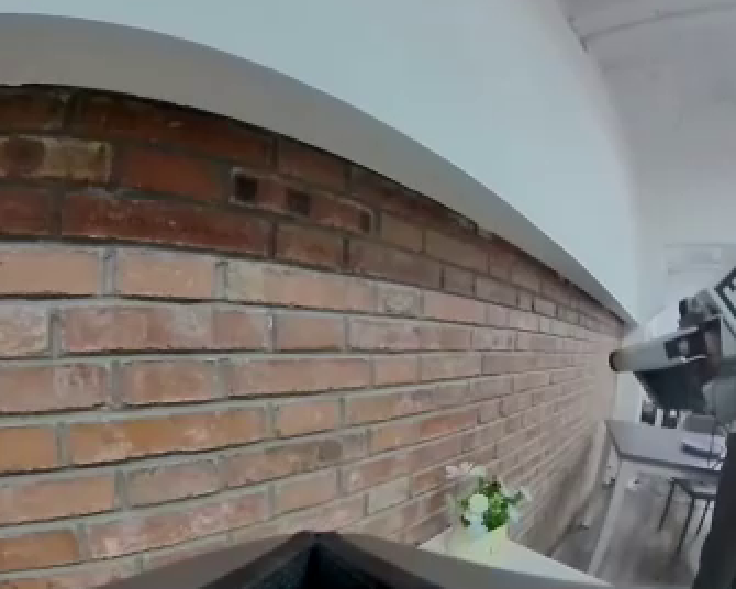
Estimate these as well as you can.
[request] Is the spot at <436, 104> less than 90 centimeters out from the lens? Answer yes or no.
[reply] yes
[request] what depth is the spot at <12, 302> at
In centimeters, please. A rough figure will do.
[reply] 21 centimeters
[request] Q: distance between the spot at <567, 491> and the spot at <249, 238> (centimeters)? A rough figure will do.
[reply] 205 centimeters
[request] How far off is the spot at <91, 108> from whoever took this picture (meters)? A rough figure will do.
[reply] 0.27 meters
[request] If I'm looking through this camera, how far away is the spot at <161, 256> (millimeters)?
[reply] 316 millimeters
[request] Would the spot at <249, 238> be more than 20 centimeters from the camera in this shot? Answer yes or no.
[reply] yes
